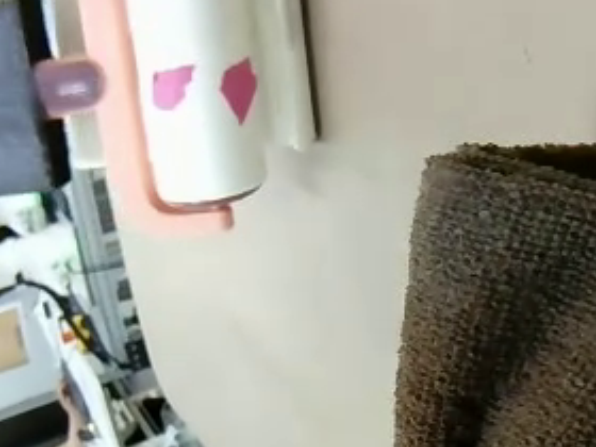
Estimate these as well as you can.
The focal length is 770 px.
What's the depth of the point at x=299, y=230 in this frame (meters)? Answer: approx. 0.376 m
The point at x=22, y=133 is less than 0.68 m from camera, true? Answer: yes
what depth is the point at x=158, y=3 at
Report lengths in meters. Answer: approx. 0.284 m
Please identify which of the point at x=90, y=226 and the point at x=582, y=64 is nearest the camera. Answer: the point at x=582, y=64
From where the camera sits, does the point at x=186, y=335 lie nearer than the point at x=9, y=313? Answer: yes
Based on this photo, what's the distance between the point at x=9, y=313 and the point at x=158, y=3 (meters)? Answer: approx. 2.765 m
